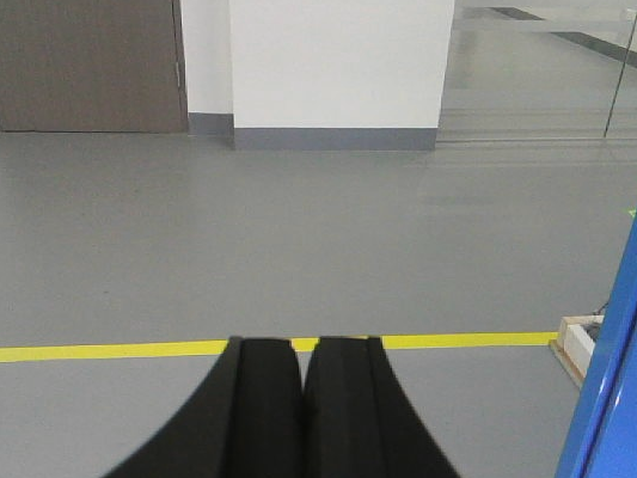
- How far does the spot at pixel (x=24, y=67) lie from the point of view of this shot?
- 2.71 metres
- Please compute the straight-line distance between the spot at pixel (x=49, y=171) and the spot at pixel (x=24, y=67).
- 0.61 metres
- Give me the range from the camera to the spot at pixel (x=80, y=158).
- 2.60 metres
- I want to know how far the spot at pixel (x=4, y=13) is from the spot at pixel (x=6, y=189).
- 0.87 metres
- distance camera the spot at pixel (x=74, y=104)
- 2.82 metres
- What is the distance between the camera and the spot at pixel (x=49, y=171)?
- 2.46 metres
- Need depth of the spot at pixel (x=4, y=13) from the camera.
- 2.59 metres
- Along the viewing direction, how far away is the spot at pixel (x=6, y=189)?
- 2.30 metres
